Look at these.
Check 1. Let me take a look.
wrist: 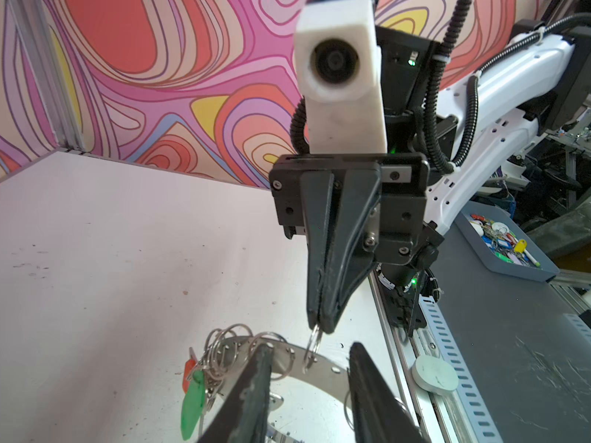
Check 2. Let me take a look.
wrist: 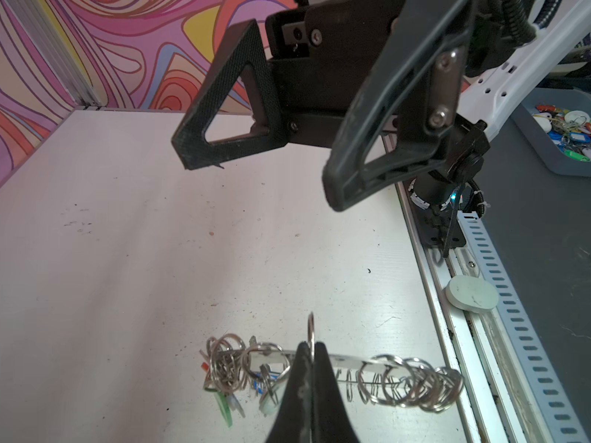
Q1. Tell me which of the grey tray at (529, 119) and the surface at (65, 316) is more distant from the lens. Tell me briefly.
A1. The grey tray at (529, 119), I'd say.

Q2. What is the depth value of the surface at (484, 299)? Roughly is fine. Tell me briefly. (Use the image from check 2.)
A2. 12 inches, roughly.

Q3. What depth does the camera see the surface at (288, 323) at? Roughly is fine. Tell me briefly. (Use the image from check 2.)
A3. I'd say 13 inches.

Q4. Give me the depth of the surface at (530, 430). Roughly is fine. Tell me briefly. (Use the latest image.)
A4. The depth is 10 inches.

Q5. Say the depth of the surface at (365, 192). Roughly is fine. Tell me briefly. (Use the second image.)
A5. Somewhere near 3 inches.

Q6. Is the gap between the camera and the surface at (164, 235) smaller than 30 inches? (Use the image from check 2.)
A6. Yes.

